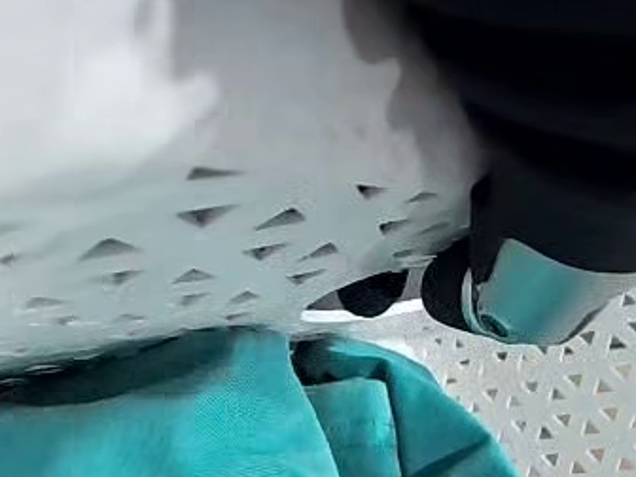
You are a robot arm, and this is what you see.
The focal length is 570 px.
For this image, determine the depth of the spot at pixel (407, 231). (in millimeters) About 89 millimeters.
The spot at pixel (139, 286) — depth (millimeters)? About 81 millimeters.
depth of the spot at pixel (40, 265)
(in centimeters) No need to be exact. About 7 centimeters.
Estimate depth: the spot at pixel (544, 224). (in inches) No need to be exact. About 3 inches.
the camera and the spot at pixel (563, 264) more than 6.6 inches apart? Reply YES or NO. NO.
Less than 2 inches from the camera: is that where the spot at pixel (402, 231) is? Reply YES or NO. NO.
